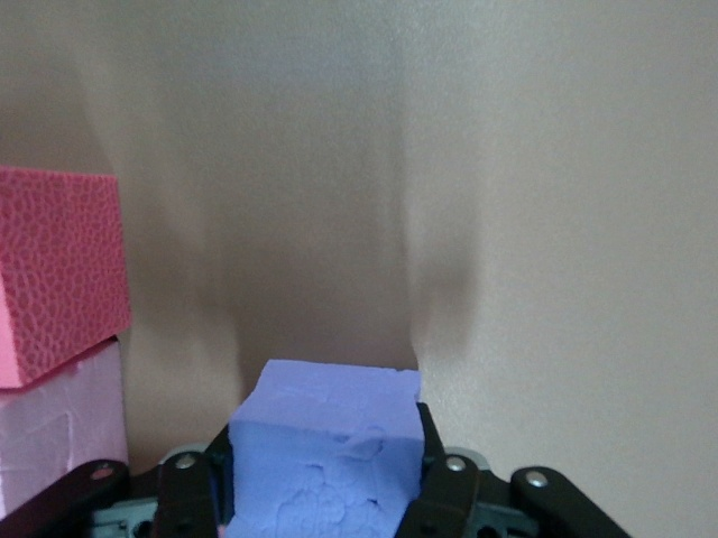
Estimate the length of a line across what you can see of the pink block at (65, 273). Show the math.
Real span ≈ 6.0 cm
Edge pixels: (65, 174), (65, 361)
Apparent span = 361 - 174 = 187 px
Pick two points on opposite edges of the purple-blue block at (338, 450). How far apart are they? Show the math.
Real span ≈ 5.2 cm
Edge pixels: (234, 448), (422, 453)
Apparent span = √((422 - 234)² + (453 - 448)²) = 188 px
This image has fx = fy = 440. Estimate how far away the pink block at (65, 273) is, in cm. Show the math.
Distance from the camera = focal length × real span / apparent span = 440 × 6.0 / 187 = 14.1 cm
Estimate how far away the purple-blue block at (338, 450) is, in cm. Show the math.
Distance from the camera = focal length × real span / apparent span = 440 × 5.2 / 188 = 12.2 cm
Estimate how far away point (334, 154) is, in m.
0.162
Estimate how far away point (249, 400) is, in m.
0.132
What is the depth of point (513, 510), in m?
0.103
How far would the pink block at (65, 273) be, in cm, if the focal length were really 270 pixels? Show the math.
Distance from the camera = focal length × real span / apparent span = 270 × 6.0 / 187 = 8.7 cm
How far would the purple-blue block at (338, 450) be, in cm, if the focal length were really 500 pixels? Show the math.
Distance from the camera = focal length × real span / apparent span = 500 × 5.2 / 188 = 13.8 cm
